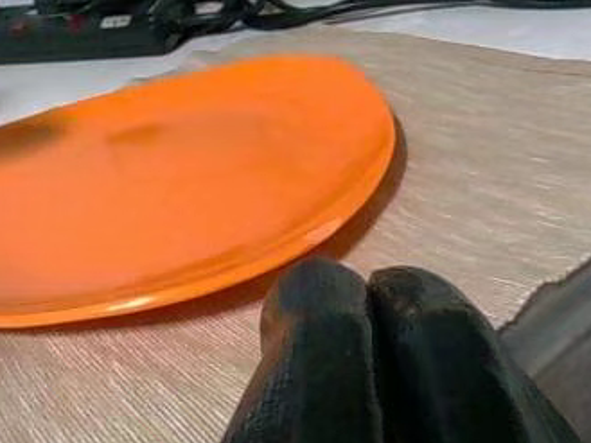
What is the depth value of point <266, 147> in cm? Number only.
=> 30.2
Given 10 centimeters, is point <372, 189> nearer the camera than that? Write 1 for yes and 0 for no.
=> 0
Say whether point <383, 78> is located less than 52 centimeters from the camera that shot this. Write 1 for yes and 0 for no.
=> 1
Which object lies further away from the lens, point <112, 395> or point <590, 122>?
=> point <590, 122>
